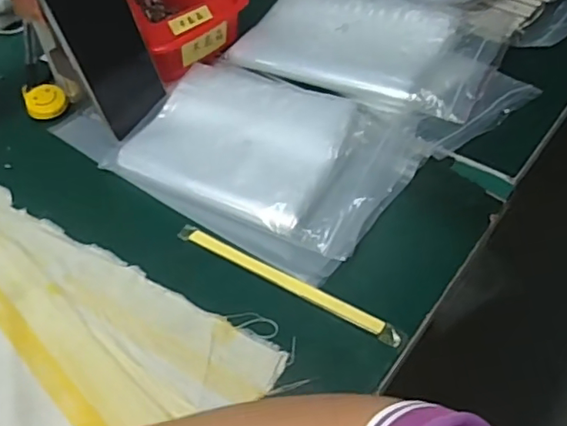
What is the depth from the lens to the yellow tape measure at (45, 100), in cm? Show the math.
Edges: (24, 102), (69, 102)
Actual size across the view ≈ 4.8 cm
Size in pixels = 69 − 24 = 45 px
Focal length ≈ 580 px
Depth = focal length × actual size ÷ size in pixels = 580 × 4.8 ÷ 45 = 61.9 cm
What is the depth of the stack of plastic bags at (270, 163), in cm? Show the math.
Edges: (161, 107), (390, 203)
Actual size across the view ≈ 22.7 cm
Size in pixels = √((390 − 161)² + (203 − 107)²) = 248 px
Depth = focal length × actual size ÷ size in pixels = 580 × 22.7 ÷ 248 = 53.1 cm
